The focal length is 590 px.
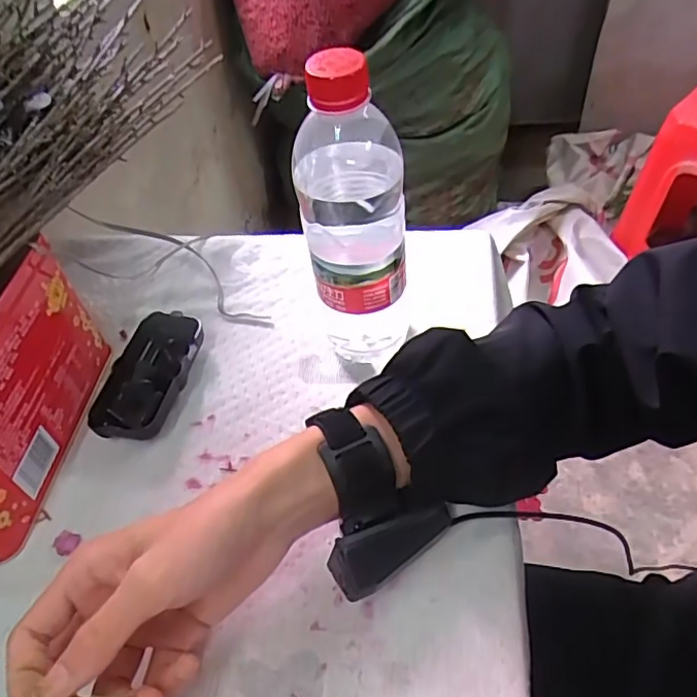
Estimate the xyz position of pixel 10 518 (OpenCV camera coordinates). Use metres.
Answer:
(-0.211, 0.106, 0.365)

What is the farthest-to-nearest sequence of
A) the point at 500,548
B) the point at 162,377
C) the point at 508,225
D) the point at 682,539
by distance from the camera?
the point at 508,225 → the point at 682,539 → the point at 162,377 → the point at 500,548

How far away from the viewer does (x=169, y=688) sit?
275 mm

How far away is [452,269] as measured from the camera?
0.56 meters

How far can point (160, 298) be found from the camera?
1.702ft

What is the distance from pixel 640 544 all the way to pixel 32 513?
1.10 metres

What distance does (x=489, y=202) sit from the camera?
5.151 ft

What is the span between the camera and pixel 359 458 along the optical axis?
31.4 centimetres

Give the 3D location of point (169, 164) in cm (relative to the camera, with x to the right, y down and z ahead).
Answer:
(-37.3, -38.4, 122.0)

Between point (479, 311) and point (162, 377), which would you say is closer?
point (162, 377)

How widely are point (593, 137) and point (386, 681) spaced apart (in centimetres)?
164.8

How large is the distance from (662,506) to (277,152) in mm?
1099

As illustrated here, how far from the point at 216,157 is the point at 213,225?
0.15m

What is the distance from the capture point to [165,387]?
427 millimetres

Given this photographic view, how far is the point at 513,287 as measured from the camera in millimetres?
1388

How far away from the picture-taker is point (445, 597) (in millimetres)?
331

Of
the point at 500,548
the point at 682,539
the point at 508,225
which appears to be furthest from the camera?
the point at 508,225

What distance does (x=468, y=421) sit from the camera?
1.068 feet

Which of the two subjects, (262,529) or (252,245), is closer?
(262,529)

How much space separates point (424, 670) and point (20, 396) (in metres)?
0.29

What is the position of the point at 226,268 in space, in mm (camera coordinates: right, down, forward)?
(-110, -72, 528)

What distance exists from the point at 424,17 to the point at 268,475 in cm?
103.9
